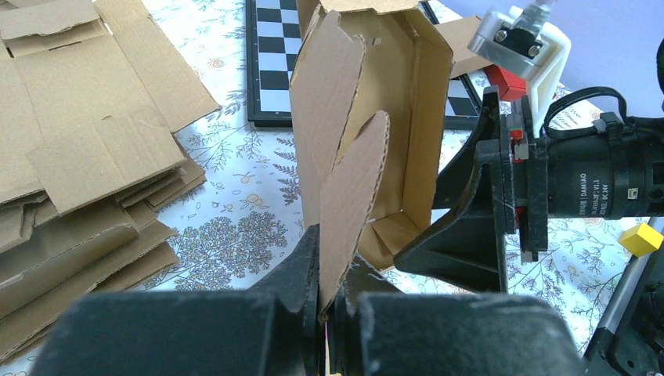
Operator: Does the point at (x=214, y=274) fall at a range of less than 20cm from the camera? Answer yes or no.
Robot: No
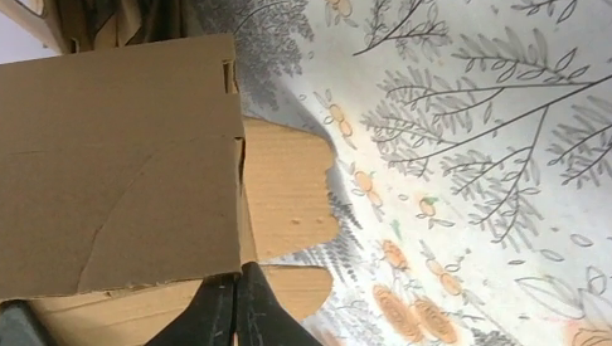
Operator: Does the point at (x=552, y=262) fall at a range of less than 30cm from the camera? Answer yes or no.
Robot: Yes
